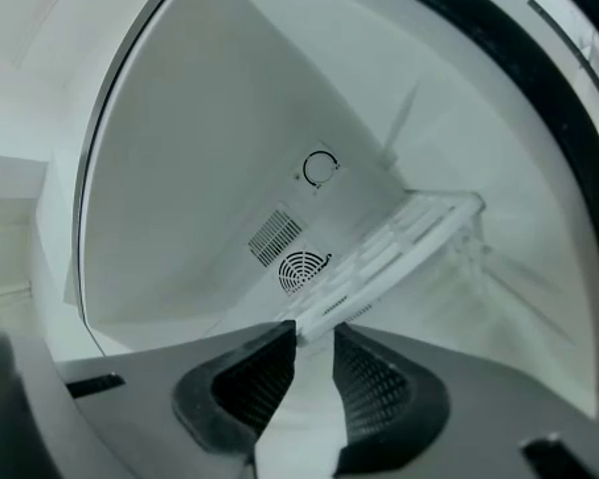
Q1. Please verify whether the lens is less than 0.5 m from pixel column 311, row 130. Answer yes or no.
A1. Yes.

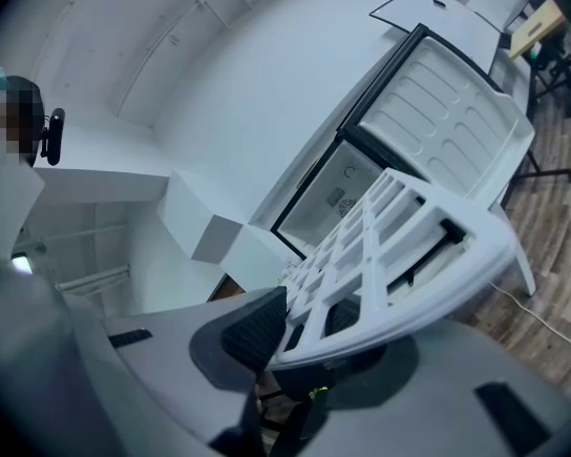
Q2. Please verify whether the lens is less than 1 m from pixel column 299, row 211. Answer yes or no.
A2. Yes.

